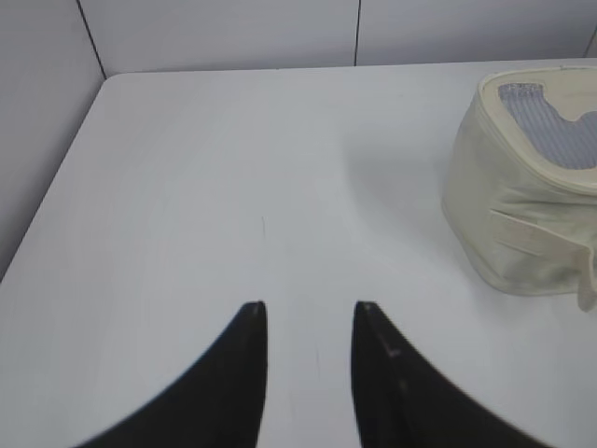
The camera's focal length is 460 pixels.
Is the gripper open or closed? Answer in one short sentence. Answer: The gripper is open.
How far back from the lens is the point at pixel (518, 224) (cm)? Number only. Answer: 35.6
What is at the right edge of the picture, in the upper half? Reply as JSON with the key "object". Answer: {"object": "beige fabric item with a blue-grey patch"}
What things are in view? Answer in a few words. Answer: pale tabletop, beige fabric item, dark gripper fingers
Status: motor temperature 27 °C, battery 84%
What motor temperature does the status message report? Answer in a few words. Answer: 27 °C
